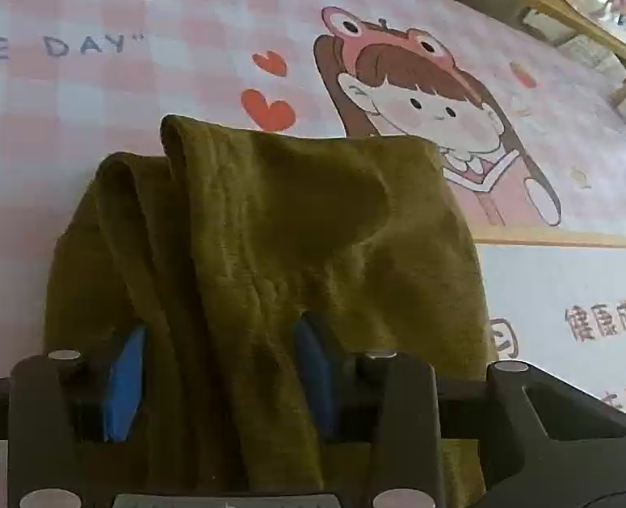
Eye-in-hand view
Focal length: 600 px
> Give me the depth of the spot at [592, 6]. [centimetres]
74.9 cm
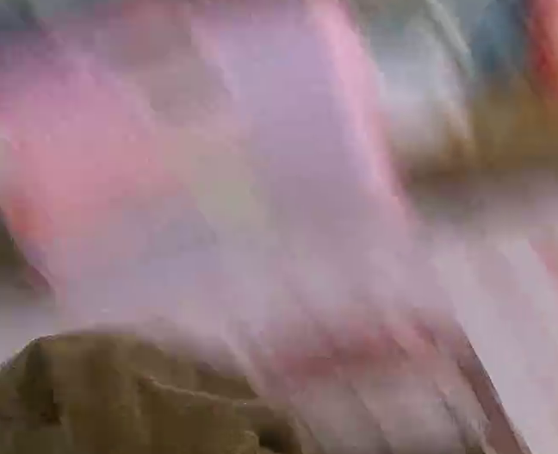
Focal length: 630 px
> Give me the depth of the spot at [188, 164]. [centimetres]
51.6 cm
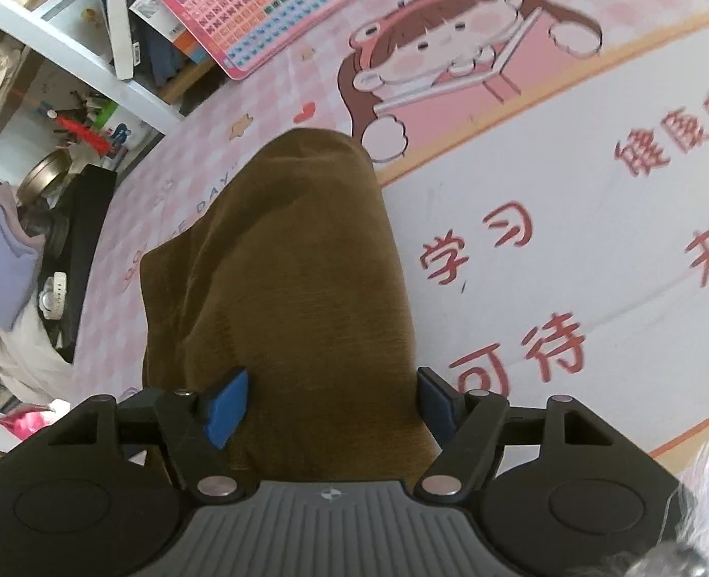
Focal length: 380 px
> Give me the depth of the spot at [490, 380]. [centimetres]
15.5 cm
